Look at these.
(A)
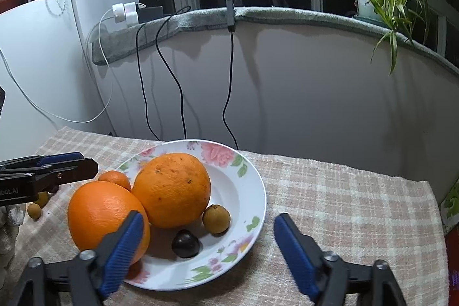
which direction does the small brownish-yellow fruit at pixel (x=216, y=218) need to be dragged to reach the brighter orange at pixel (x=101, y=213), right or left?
left
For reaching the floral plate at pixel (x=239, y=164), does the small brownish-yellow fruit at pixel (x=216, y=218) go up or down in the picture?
up
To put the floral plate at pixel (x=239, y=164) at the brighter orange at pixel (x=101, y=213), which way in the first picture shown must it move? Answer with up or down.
down
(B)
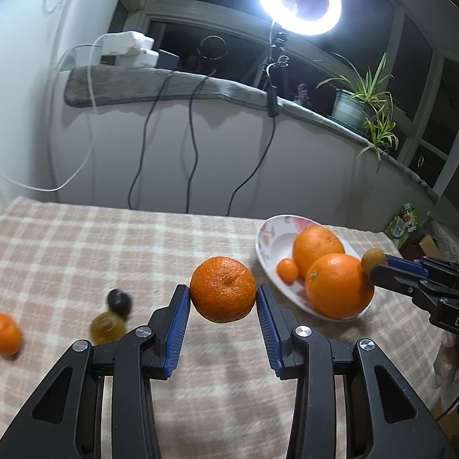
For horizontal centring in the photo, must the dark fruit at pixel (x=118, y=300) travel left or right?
right
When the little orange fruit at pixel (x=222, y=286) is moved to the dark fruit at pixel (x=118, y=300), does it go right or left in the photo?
left
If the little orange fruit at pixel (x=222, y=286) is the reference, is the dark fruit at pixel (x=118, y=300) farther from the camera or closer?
farther
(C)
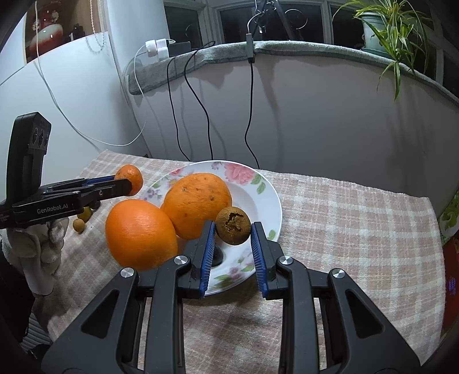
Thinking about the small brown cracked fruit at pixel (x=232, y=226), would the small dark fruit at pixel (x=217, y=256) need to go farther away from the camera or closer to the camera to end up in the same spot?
closer
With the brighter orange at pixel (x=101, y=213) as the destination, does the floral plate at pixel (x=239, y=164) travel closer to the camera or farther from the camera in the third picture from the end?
closer
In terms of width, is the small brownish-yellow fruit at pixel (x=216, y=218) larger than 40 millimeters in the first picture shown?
No.
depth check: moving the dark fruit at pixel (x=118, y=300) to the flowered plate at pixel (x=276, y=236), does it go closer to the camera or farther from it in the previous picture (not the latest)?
farther
